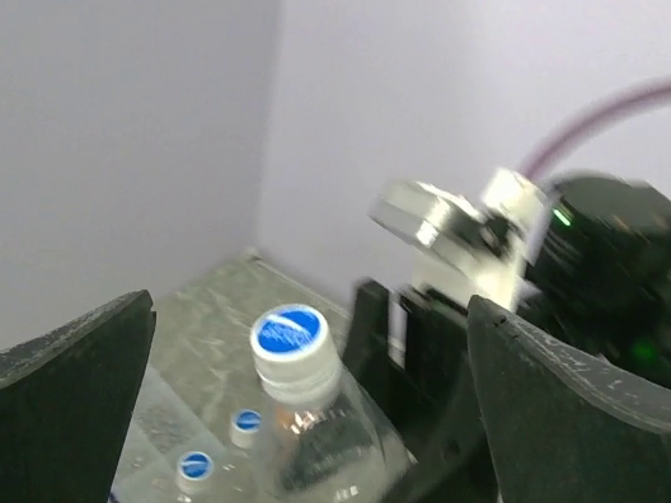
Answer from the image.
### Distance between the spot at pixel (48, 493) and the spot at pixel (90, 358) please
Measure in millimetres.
26 millimetres

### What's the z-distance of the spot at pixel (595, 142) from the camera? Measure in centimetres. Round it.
71 centimetres

